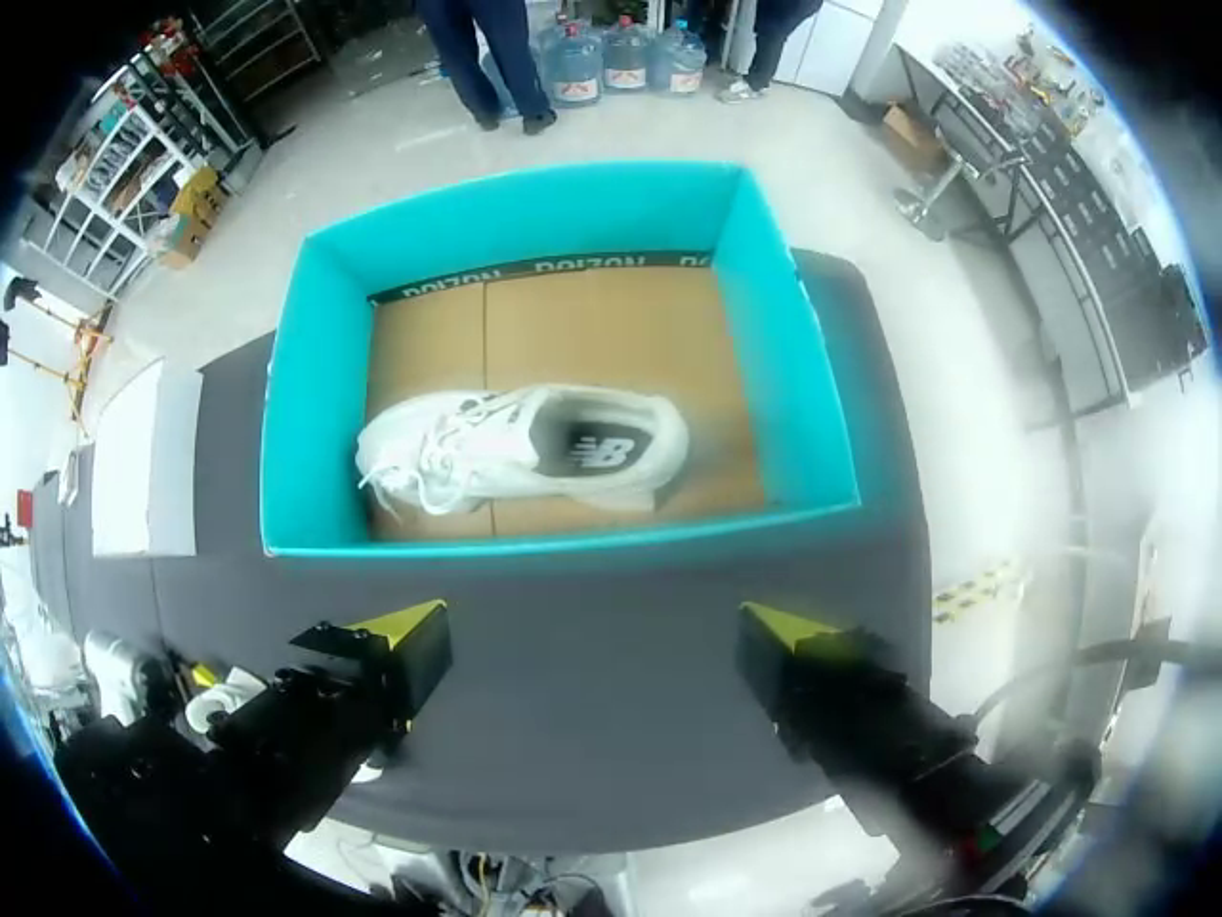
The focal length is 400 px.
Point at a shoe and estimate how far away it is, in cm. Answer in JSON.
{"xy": [443, 453], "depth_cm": 27.9}
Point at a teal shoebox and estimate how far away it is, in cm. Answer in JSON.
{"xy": [566, 218], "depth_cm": 31.8}
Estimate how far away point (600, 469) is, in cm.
30.2
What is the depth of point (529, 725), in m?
0.34
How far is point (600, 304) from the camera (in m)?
0.39
